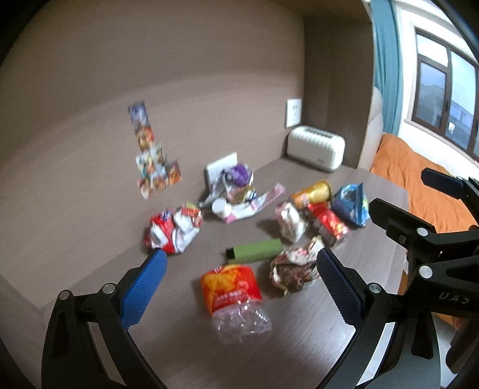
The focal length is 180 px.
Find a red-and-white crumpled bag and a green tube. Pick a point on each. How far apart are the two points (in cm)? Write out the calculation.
Red-and-white crumpled bag: pixel (173, 229), depth: about 28.0 cm
Green tube: pixel (256, 251), depth: about 27.6 cm
Gap across the image: about 13.5 cm
Depth gap = 28.0 - 27.6 = 0.4 cm
Straight-line distance = sqrt(gap across the image^2 + depth gap^2) = sqrt(13.5^2 + 0.4^2) = 13.5 cm
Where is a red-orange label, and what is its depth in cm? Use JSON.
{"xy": [231, 299], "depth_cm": 19.6}
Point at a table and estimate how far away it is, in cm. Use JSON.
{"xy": [284, 353], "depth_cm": 18.7}
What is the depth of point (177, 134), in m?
0.27
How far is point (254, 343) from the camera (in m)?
0.20
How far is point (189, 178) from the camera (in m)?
0.33
